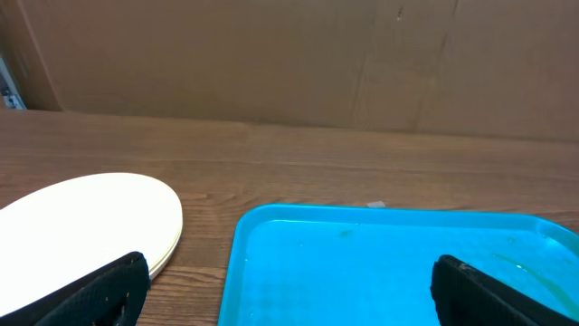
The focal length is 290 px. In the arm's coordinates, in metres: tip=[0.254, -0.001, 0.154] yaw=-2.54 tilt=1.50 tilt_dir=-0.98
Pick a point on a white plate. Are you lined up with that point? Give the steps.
White plate: at (99, 216)
Where the gripper would land if it went straight down: below the picture
Offset right in the picture ≈ -0.207 m
Offset up in the picture ≈ 0.194 m
Picture right, in the arm's axes = (cos(yaw), sin(yaw)) = (cos(-2.54), sin(-2.54)) = (-0.824, -0.566)
Picture up, in the arm's axes = (-sin(yaw), cos(yaw)) = (0.566, -0.824)
Move = offset right × picture right + offset up × picture up = -0.207 × (-0.824, -0.566) + 0.194 × (0.566, -0.824) = (0.280, -0.043) m
Target = tip + move = (0.254, -0.001) + (0.280, -0.043) = (0.534, -0.044) m
Length of the move = √(0.280² + (-0.043)²) = 0.283 m
Lined up (within 0.02 m)? 0.283 ≥ 0.02, so no
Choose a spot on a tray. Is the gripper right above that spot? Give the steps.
Tray: at (330, 263)
Where the gripper would land if it went straight down: below the picture
Offset right in the picture ≈ 0.057 m
Offset up in the picture ≈ 0.148 m
Picture right, in the arm's axes = (cos(yaw), sin(yaw)) = (cos(-2.54), sin(-2.54)) = (-0.824, -0.566)
Picture up, in the arm's axes = (-sin(yaw), cos(yaw)) = (0.566, -0.824)
Move = offset right × picture right + offset up × picture up = 0.057 × (-0.824, -0.566) + 0.148 × (0.566, -0.824) = (0.037, -0.154) m
Target = tip + move = (0.254, -0.001) + (0.037, -0.154) = (0.291, -0.155) m
Length of the move = √(0.037² + (-0.154)²) = 0.158 m
Lined up (within 0.02 m)? 0.158 ≥ 0.02, so no
